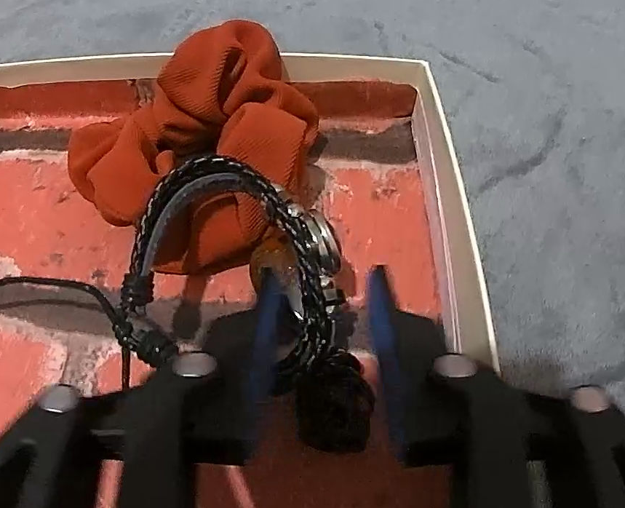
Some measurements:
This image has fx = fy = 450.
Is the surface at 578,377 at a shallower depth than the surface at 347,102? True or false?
True
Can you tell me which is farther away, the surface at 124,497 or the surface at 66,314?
surface at 66,314
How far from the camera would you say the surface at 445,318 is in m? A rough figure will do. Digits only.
0.14
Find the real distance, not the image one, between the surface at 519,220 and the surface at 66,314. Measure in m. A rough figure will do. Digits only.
0.17
